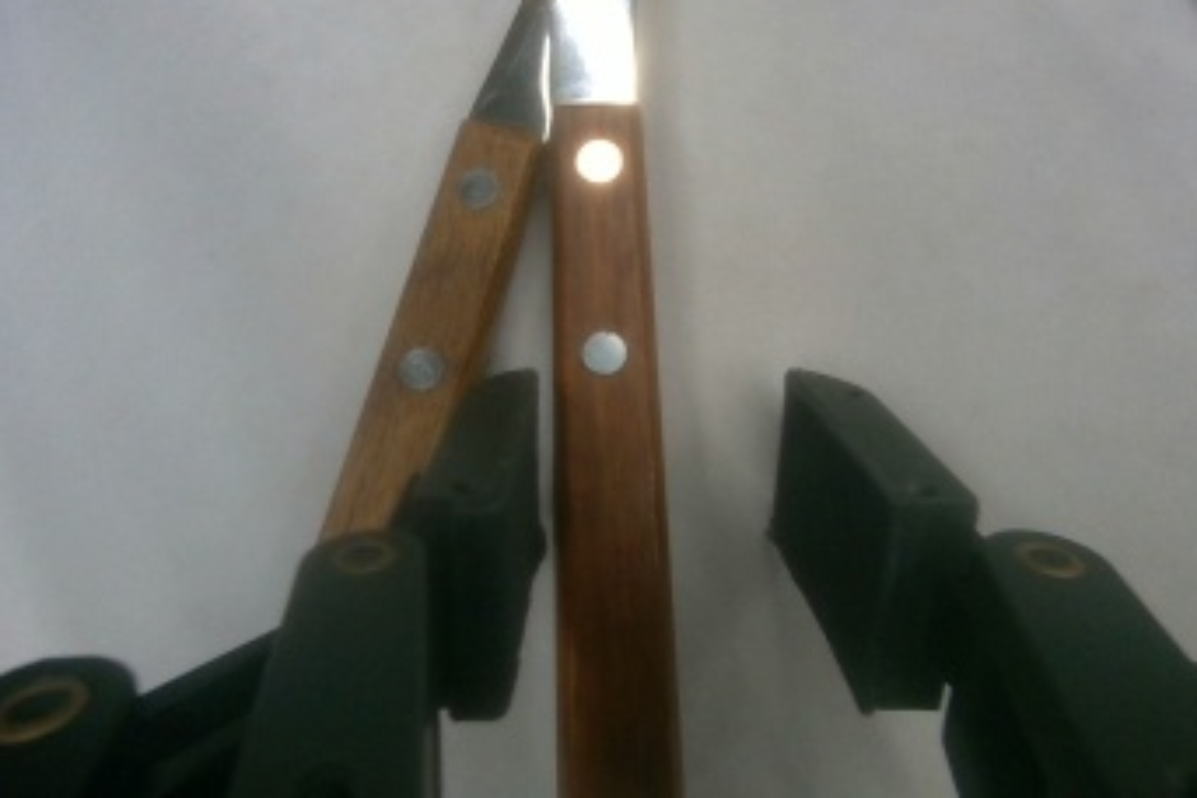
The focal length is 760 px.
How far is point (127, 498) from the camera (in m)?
0.118
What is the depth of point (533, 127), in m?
0.098
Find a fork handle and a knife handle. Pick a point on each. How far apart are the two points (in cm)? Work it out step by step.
Fork handle: at (446, 309), depth ≈ 9.3 cm
Knife handle: at (610, 484), depth ≈ 8.3 cm
Offset in the image plane ≈ 2.8 cm
Depth offset = 9.3 − 8.3 = 1.0 cm
Total distance = √(offset in the image plane² + depth offset²) = √(2.8² + 1.0²) = 3.0 cm
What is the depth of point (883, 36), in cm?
12.1
